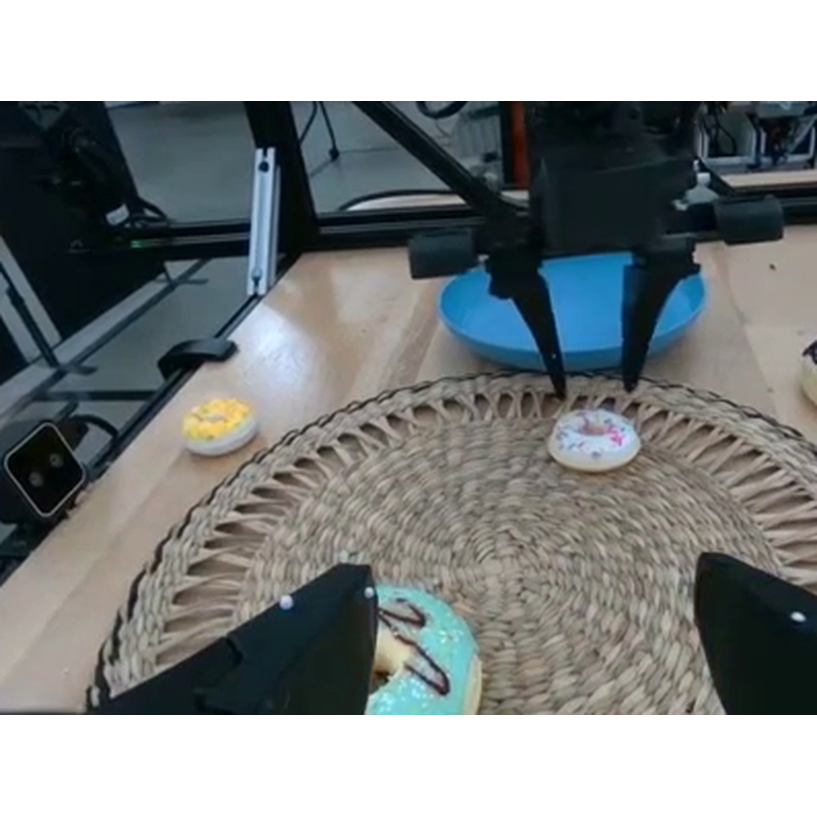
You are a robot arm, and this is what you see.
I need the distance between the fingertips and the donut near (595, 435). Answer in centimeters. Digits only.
25.6
